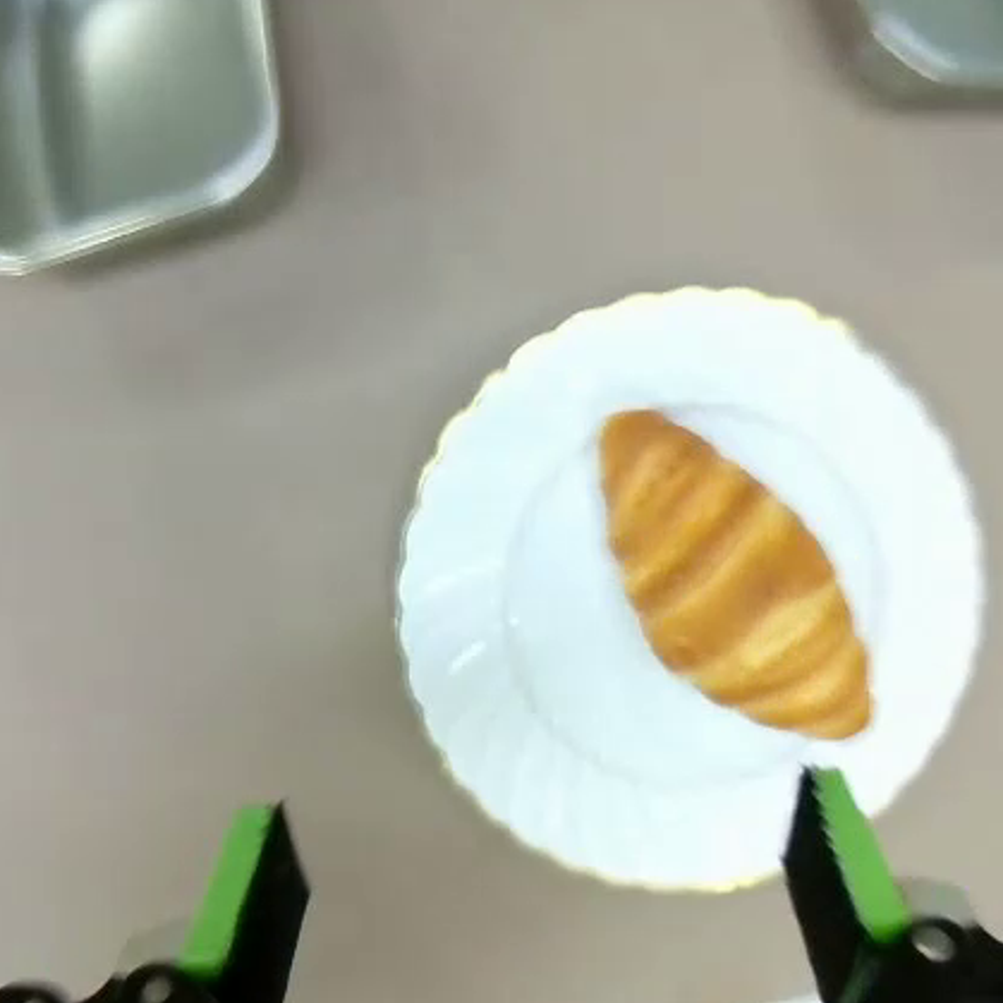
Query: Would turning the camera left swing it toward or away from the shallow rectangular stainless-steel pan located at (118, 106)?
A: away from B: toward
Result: B
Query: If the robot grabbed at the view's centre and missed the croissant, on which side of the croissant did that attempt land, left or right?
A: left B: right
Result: A
